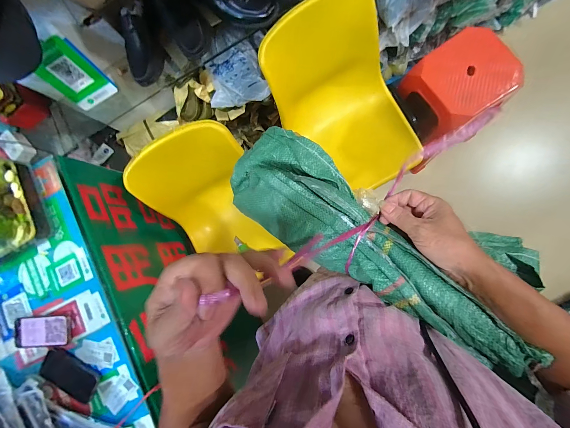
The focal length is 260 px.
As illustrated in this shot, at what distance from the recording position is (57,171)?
0.69m

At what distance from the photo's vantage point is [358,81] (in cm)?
87.6

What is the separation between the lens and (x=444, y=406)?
19.9cm

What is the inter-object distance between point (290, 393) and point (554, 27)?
2.04m

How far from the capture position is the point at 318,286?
15.57 inches

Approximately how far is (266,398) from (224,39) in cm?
85.6

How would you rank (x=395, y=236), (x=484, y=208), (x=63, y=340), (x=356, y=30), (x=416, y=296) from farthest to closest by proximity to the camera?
(x=484, y=208), (x=356, y=30), (x=63, y=340), (x=395, y=236), (x=416, y=296)

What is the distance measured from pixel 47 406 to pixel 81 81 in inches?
31.58

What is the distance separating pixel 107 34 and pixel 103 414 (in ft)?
3.13

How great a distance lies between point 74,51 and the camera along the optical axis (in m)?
0.66

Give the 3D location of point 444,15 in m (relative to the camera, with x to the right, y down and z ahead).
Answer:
(0.636, -0.787, 1.016)

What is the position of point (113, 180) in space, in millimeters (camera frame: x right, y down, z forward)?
(-568, -111, 872)

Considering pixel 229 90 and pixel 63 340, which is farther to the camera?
pixel 229 90

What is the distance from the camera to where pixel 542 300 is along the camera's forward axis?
26.0 cm

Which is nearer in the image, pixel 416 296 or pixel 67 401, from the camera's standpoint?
pixel 416 296

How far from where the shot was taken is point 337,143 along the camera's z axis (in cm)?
97.3

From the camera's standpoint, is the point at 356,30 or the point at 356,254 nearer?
the point at 356,254

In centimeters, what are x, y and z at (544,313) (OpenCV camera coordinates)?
(26.8, 10.2, 25.8)

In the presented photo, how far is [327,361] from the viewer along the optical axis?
0.27 metres

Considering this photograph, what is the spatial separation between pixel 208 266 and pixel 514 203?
1.78 m

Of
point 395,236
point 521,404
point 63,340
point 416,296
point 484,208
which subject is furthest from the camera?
point 484,208

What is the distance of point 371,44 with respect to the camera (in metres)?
0.79

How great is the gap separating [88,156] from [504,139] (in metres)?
2.01
